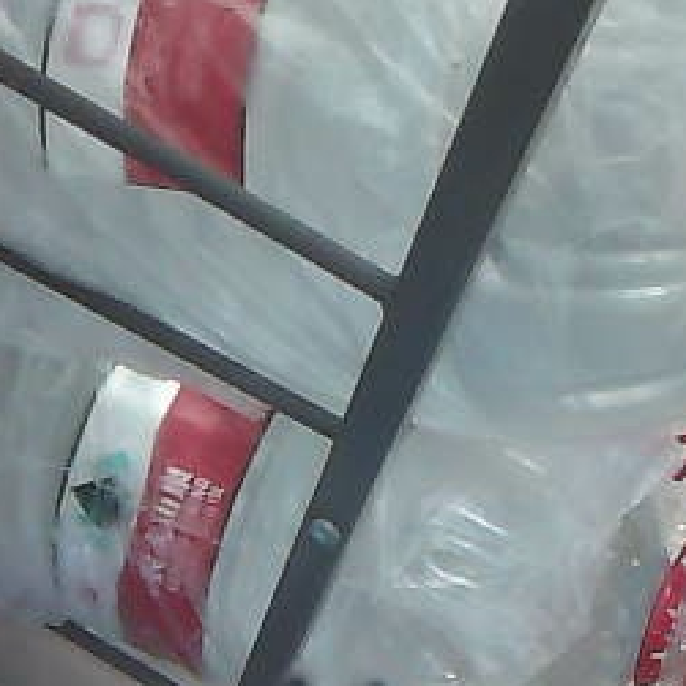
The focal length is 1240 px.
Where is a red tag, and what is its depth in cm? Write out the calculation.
Position in the image: (206, 441)
Edge pixels: (136, 513), (223, 537)
Apparent span = √((223 - 136)² + (537 - 513)²) = 90 px
True span ≈ 4.9 cm
Depth = focal length × true span / apparent span = 1240 × 4.9 / 90 = 67.5 cm
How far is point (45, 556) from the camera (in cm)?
67.8
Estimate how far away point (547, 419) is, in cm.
45.2
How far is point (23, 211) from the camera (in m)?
0.505
